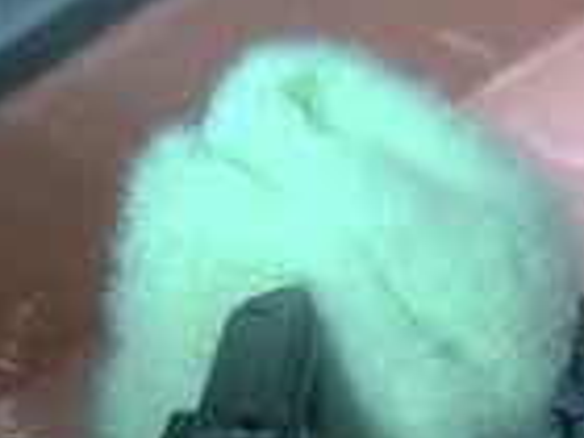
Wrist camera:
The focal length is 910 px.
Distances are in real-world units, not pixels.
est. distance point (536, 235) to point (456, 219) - 8 mm
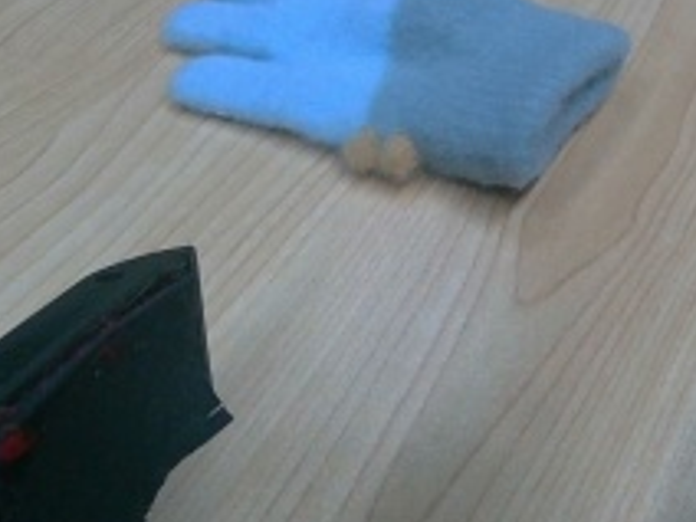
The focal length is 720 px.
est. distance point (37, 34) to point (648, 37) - 182 mm
